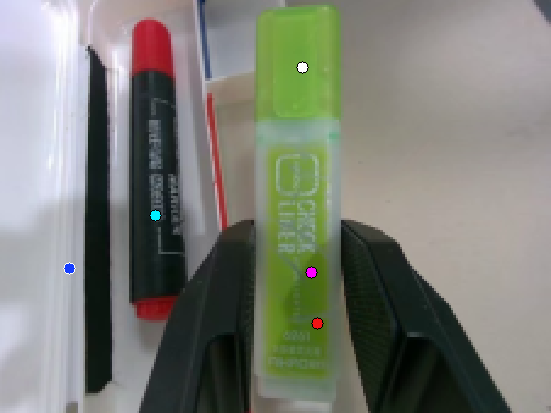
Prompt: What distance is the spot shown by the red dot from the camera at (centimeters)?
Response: Approx. 9.0 cm.

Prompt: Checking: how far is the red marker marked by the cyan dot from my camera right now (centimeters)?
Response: Approx. 11.4 cm.

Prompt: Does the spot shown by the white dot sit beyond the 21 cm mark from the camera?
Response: Nope.

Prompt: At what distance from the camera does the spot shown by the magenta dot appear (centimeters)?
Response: Approx. 9.1 cm.

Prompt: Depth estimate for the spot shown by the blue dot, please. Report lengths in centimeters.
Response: Approx. 10.9 cm.

